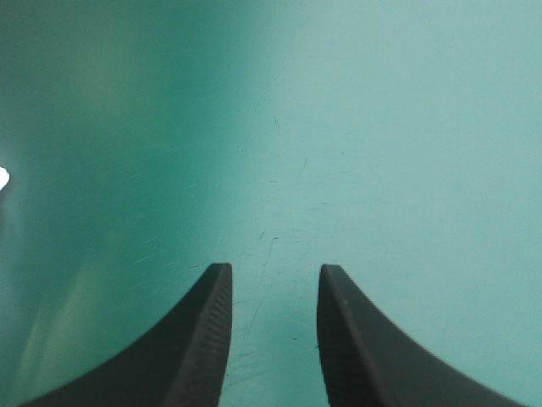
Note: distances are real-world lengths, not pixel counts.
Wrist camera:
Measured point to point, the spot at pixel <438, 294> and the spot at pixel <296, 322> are 12.5 cm apart.
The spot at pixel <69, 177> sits 41.9 cm from the camera.
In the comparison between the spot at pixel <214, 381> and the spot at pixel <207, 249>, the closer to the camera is the spot at pixel <214, 381>.
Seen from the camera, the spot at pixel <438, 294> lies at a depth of 36.6 cm.
